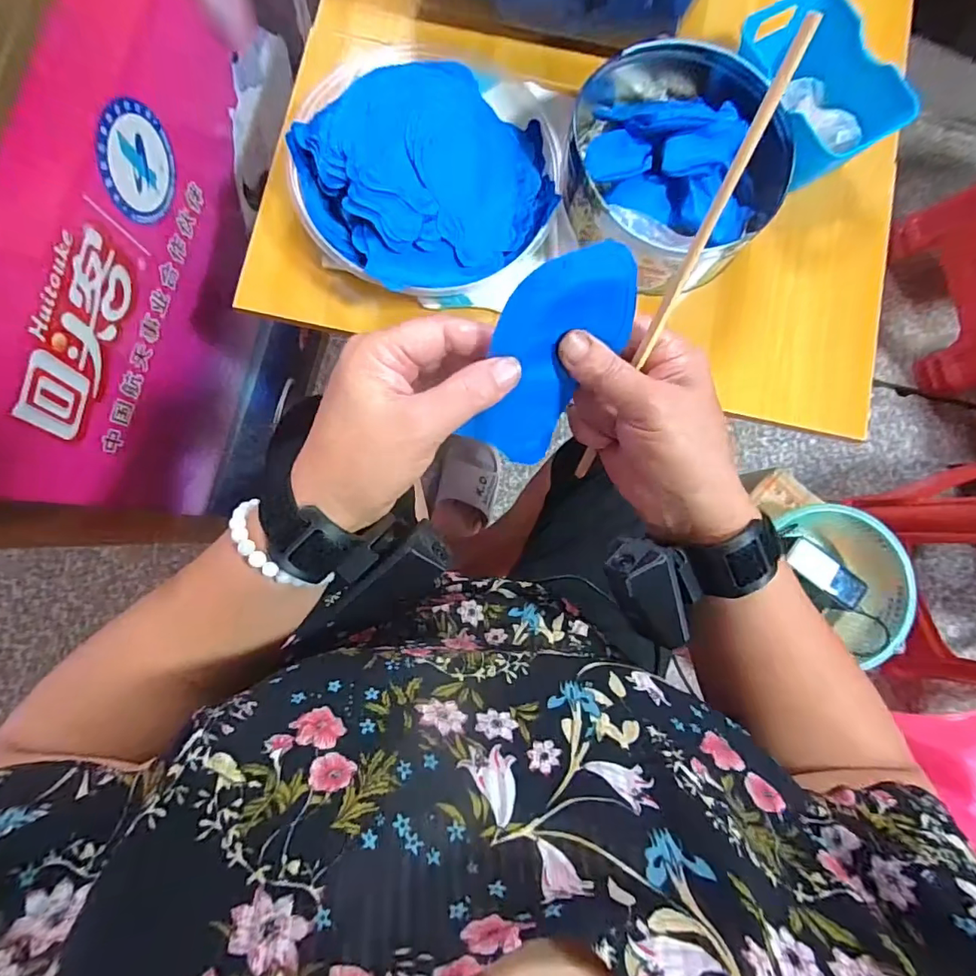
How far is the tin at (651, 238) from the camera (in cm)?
45.9
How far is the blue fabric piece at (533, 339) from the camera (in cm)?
25.6
